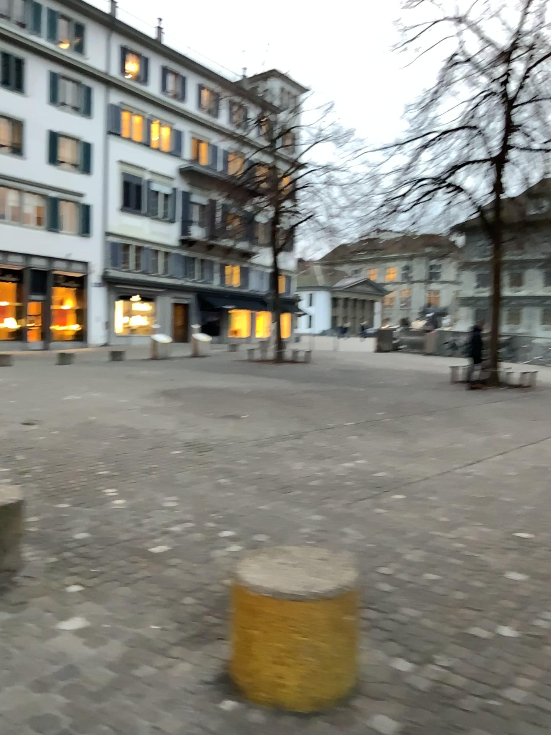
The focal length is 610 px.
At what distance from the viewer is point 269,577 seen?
230 cm

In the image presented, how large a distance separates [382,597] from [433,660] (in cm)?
61

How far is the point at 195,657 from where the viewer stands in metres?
2.48

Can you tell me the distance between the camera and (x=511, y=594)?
3.16 m

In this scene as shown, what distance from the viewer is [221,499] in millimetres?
4621

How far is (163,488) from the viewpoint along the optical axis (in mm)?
4879

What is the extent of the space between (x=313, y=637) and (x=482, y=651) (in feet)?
3.15

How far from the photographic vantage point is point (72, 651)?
2504 mm

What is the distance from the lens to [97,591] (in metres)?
3.05

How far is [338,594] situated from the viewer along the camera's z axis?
6.94ft

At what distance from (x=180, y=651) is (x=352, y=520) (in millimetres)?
2004

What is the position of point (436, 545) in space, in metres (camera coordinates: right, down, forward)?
(1.01, 1.17, 3.84)

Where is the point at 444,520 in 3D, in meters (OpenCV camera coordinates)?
(1.21, 1.14, 4.35)

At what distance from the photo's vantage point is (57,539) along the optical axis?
12.1ft

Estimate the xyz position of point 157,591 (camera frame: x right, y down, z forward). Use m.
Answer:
(-0.58, 1.16, 3.07)
